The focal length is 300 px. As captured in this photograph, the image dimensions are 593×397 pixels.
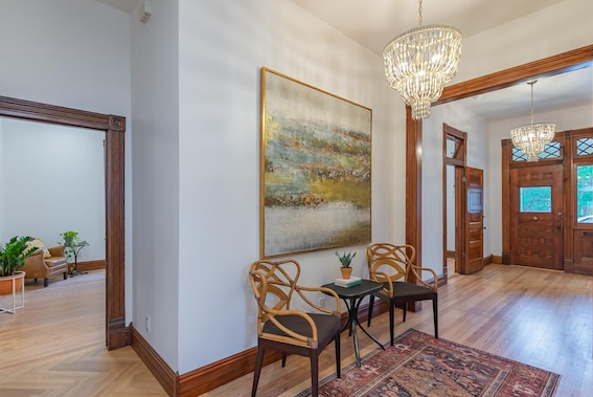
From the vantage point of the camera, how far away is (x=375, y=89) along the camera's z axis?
12.4ft

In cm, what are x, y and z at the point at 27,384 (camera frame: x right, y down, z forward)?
(-205, 142, 216)

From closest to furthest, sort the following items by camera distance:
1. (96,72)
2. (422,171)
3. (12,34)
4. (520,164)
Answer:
(12,34) < (96,72) < (422,171) < (520,164)

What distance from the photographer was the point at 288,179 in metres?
2.67

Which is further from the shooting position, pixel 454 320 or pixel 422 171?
pixel 422 171

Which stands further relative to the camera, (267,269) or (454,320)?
(454,320)

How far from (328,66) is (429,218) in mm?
2804

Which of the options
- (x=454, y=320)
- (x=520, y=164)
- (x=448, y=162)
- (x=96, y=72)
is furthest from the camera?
(x=520, y=164)

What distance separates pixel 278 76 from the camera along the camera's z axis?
262 cm

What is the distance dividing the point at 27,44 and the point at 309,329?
3.22 m

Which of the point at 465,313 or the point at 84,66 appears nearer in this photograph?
the point at 84,66

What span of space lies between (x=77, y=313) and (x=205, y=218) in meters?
2.86

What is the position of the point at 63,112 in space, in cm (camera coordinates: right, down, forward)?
(-204, -75, 253)

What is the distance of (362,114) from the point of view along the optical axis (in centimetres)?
351

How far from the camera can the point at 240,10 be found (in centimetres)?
240

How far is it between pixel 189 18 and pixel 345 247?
2.54 meters

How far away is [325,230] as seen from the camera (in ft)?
9.98

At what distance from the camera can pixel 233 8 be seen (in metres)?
2.35

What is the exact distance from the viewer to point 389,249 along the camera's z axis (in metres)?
3.64

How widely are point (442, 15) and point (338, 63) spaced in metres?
1.11

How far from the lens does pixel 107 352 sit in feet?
8.78

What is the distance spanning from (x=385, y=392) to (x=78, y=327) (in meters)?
3.26

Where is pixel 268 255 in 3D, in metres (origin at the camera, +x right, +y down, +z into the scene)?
(-0.25, 0.48, 2.52)
